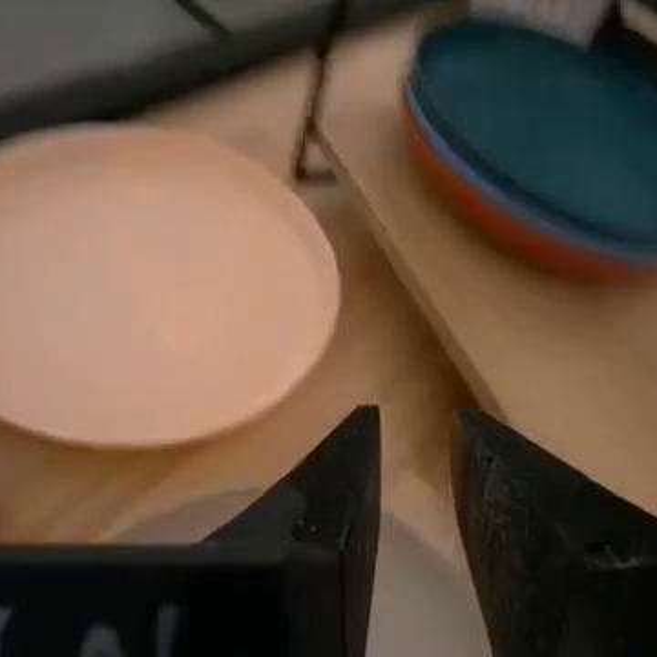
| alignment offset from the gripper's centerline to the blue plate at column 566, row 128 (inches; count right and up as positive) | [4.4, 2.0] |
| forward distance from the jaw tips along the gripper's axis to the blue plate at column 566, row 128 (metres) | 0.296 |
